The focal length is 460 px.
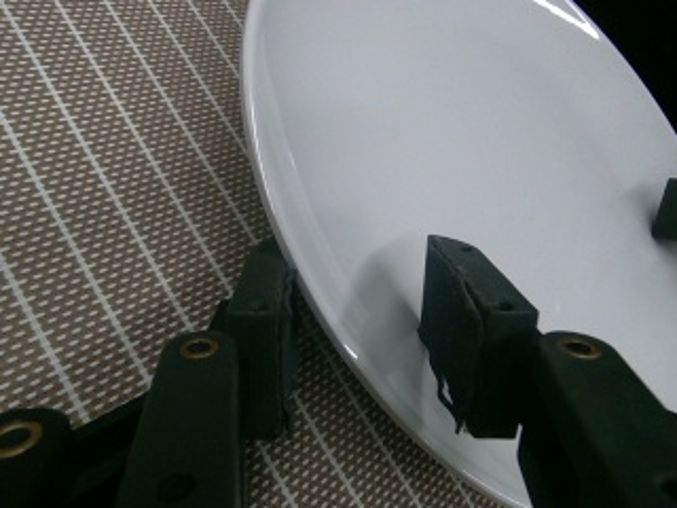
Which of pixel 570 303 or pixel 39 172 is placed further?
pixel 570 303

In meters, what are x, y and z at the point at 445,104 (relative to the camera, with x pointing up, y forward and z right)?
(0.052, 0.162, 0.037)

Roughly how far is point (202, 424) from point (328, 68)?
0.339ft

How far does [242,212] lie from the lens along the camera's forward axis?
0.12 meters

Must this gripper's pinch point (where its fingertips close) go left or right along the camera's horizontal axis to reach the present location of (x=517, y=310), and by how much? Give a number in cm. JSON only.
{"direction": "right", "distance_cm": 2.2}

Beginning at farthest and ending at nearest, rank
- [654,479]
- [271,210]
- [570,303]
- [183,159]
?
[570,303]
[183,159]
[271,210]
[654,479]

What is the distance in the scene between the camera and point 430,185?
139mm

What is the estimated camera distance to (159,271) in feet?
0.34

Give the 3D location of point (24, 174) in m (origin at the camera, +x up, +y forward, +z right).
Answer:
(0.017, 0.097, -0.068)

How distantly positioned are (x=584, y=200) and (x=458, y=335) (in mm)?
126

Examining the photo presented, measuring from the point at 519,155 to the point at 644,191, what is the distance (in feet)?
0.21

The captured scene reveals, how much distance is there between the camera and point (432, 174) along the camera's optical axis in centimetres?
14.2

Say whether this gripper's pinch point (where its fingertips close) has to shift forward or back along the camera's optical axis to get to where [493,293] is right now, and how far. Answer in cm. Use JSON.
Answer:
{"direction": "back", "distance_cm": 3.7}

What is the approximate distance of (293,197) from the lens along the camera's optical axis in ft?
0.32

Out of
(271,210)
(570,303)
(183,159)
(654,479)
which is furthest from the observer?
(570,303)

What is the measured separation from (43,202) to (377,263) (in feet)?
0.24

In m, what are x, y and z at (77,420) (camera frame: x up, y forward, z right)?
(-0.031, 0.083, -0.049)

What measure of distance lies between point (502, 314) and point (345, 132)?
70 mm

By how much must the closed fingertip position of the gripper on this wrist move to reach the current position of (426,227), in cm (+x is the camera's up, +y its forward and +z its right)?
(1.5, 1.4, 1.9)

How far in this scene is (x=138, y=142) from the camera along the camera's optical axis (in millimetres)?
113

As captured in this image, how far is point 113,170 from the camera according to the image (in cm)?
10.7

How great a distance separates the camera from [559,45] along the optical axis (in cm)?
19.9

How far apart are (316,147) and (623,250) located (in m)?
0.13

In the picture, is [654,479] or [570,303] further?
[570,303]

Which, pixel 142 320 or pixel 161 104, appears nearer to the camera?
pixel 142 320

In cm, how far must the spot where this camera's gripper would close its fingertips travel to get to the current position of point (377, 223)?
1.6

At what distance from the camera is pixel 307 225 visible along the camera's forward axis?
0.10 meters
